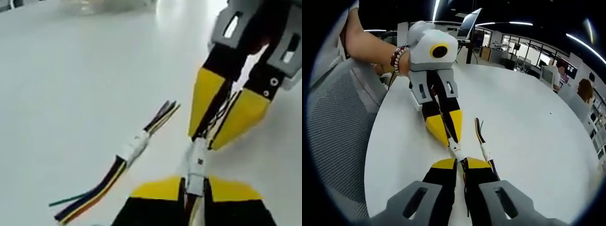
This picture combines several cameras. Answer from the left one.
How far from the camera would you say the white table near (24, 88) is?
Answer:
25.1 cm, roughly.
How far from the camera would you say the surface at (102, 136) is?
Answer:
18.9 cm, roughly.
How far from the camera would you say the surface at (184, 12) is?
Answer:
63.5 cm, roughly.
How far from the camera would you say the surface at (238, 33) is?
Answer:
14.3 cm, roughly.
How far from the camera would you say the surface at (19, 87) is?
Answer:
25.4 cm, roughly.
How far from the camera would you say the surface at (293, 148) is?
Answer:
16.5 cm, roughly.
